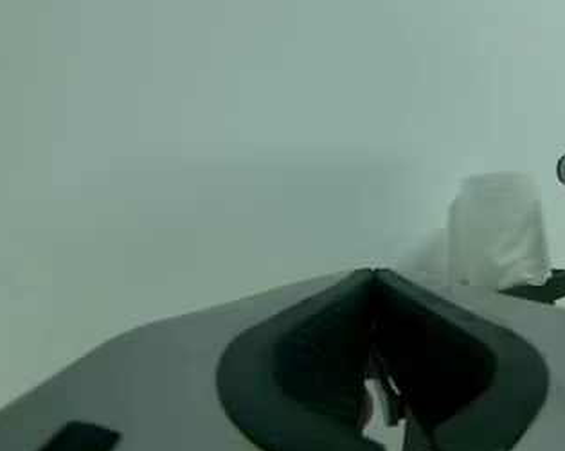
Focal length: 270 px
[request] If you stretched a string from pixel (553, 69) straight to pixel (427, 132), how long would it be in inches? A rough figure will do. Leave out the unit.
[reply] 11
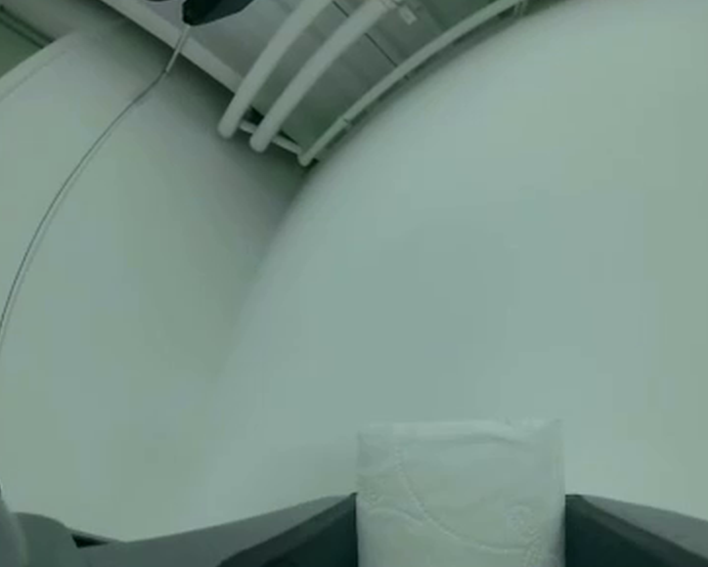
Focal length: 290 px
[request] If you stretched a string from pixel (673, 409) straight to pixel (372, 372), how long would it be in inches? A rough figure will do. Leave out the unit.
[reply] 11
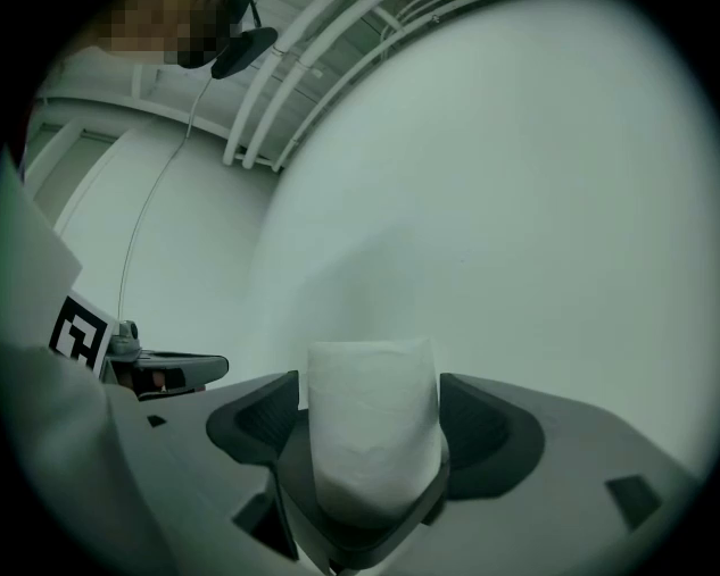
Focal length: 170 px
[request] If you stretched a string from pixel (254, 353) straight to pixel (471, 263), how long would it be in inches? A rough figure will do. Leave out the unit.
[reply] 27
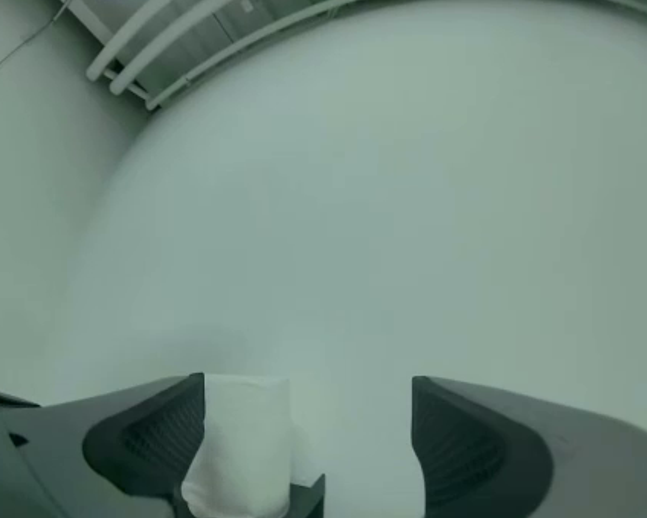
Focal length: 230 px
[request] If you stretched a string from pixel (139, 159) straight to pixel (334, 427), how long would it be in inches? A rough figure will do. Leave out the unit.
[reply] 46
